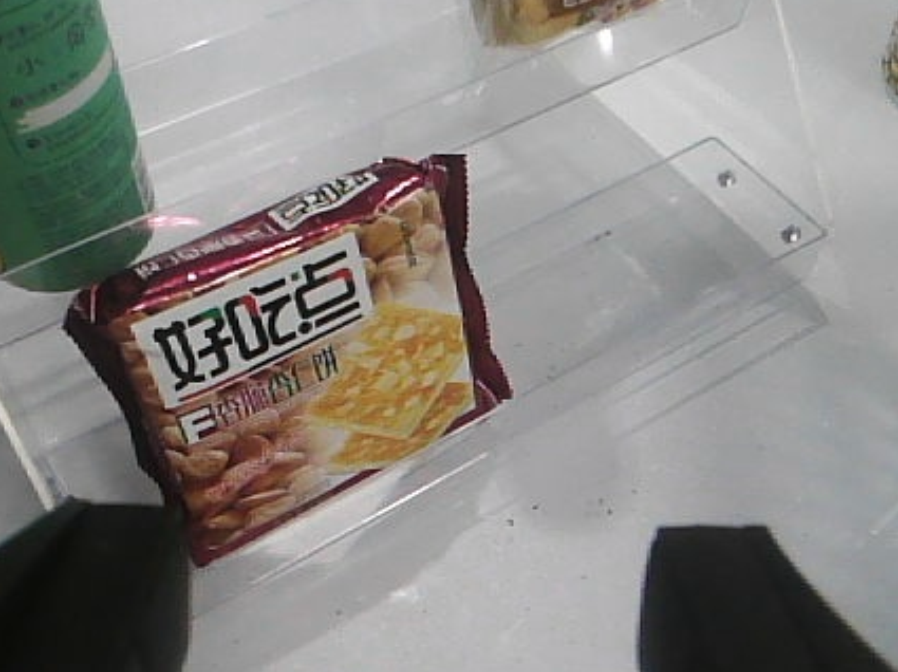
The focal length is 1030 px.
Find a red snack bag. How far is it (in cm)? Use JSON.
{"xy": [290, 351], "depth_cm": 35.4}
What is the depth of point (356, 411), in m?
0.38
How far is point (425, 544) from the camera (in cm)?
41.5
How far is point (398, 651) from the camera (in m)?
0.39
